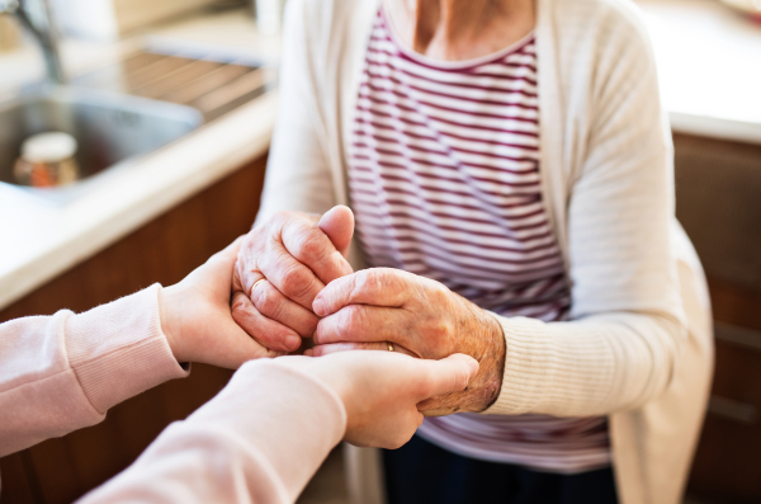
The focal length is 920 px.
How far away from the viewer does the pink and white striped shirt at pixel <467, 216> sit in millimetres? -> Its depth is about 961 mm.
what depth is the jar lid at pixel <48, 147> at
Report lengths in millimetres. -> 1259 mm from the camera.
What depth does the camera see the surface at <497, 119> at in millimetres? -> It's 930 mm away.
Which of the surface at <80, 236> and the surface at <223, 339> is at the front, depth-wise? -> The surface at <223, 339> is nearer the lens.
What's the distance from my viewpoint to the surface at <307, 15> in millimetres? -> Approximately 1006 mm.
